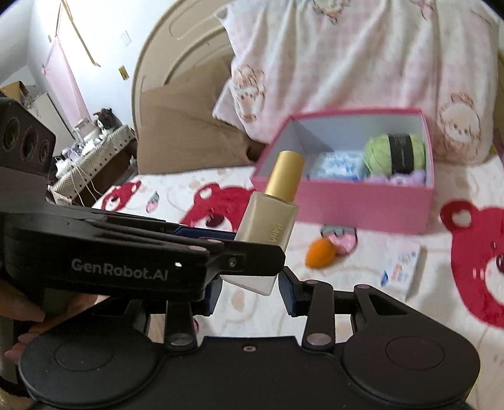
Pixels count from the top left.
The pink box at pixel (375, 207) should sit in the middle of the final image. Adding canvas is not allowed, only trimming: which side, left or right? left
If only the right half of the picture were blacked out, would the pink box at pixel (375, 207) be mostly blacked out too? yes
